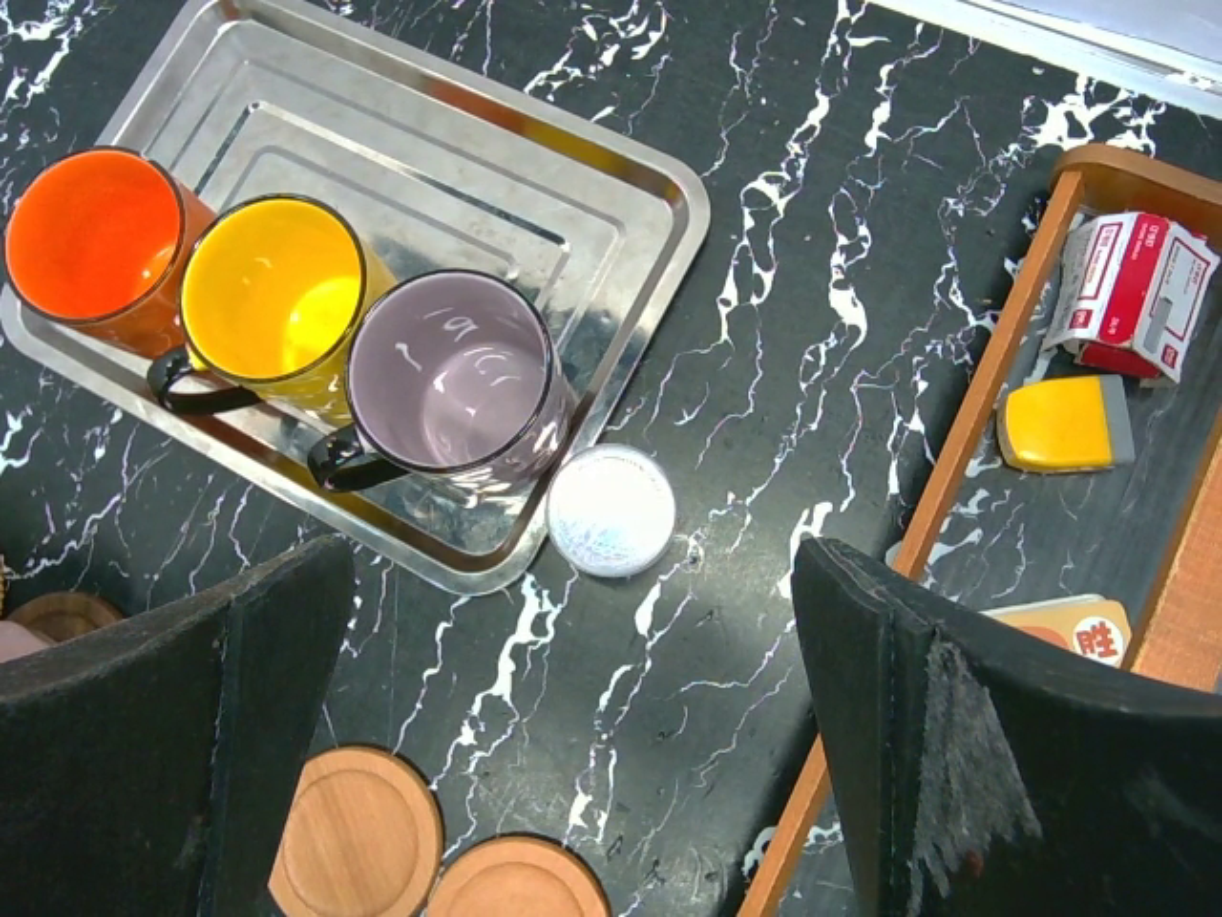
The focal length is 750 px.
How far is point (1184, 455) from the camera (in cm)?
36.2
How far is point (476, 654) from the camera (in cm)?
38.0
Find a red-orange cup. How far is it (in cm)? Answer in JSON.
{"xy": [104, 230], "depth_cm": 37.7}
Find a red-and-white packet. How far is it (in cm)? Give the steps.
Pixel: (1135, 268)
Edges: (1112, 372), (1151, 214)
Span in pixels = √((1151 − 1112)² + (372 − 214)²) = 163 px
True span ≈ 7.4 cm
Distance = focal length × true span / span in pixels = 750 × 7.4 / 163 = 34.0 cm
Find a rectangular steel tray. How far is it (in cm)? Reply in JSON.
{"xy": [260, 96], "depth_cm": 44.6}
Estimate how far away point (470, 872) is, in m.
0.356
